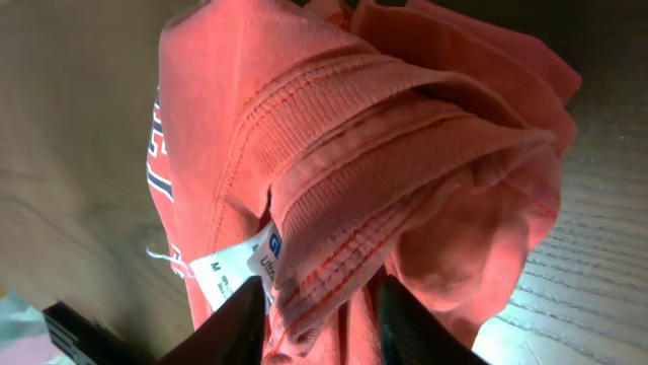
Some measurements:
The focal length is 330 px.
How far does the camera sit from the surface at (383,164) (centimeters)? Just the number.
7.7

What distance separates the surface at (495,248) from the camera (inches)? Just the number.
3.9

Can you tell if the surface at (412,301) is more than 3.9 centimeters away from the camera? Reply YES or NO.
YES

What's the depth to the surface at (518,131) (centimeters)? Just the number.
8.2

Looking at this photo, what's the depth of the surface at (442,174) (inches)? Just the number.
3.0

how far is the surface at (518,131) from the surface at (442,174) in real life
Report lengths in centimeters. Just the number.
2.5

